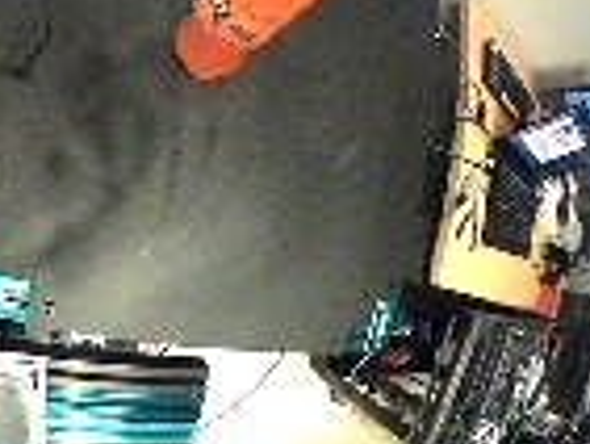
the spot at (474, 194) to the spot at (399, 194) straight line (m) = 0.28
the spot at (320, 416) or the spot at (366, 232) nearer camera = spot at (366, 232)
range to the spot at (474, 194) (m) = 0.65
